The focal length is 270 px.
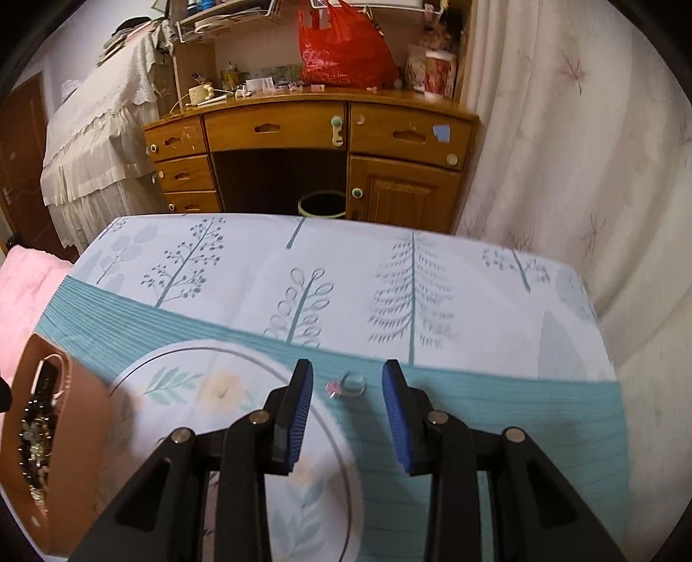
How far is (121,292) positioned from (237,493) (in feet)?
0.843

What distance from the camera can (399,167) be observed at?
2.233ft

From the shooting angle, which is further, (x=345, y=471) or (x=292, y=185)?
(x=292, y=185)

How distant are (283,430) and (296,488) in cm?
7.0

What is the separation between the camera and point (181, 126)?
2.121 feet

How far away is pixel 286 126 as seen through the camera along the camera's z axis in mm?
640

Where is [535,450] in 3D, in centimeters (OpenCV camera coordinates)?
(5.7, 4.6, 5.5)

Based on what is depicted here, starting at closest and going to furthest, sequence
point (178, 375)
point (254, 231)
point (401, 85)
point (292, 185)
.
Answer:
point (178, 375) < point (254, 231) < point (401, 85) < point (292, 185)

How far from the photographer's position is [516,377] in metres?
0.153

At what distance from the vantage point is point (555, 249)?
1.014 feet

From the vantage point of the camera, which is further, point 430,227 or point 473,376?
point 430,227

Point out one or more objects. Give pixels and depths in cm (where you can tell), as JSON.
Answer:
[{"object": "pink stone", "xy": [332, 388], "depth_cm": 15.1}, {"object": "counter", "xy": [555, 439]}]

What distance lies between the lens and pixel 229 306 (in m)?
0.188

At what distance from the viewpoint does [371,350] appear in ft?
0.552

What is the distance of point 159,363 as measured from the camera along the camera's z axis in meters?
0.153

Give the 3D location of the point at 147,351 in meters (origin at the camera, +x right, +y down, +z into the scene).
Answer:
(-0.154, 0.042, 0.158)

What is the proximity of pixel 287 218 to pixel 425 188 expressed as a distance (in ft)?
1.922

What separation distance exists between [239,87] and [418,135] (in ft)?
2.514
